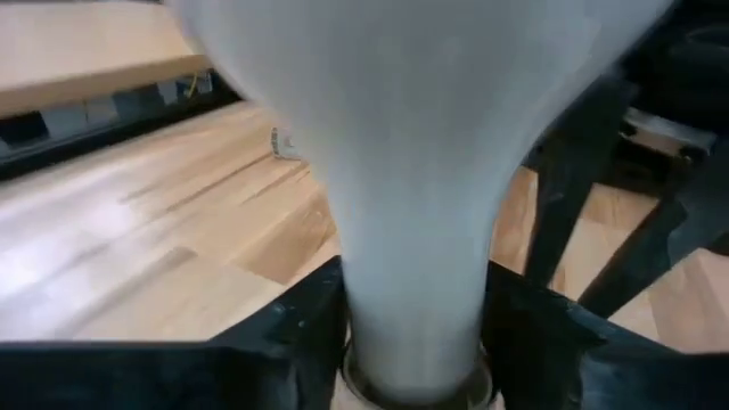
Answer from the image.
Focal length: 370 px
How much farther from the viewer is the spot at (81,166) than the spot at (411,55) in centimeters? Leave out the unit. 31.0
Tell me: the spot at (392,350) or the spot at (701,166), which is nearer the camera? spot at (392,350)
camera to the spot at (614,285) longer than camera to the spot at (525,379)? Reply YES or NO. YES
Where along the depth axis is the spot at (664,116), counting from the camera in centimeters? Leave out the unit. 14.2
